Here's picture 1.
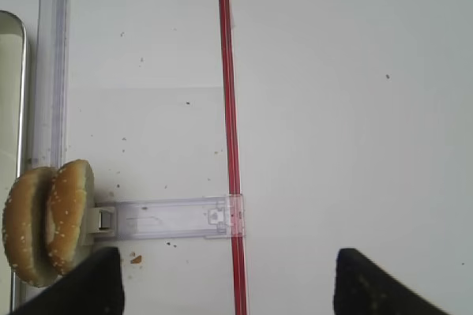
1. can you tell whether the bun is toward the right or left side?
left
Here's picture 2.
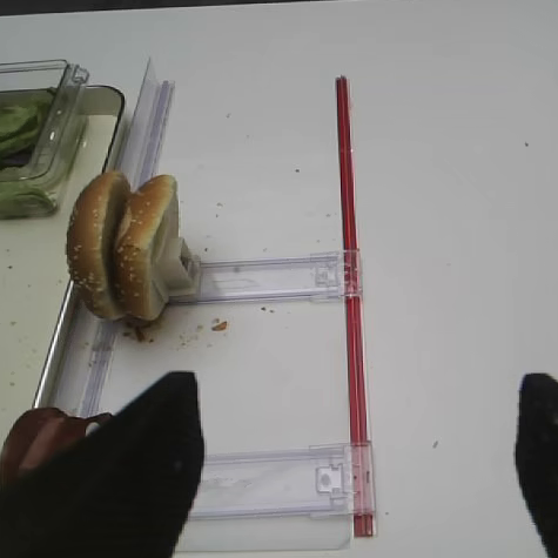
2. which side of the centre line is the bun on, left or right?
left
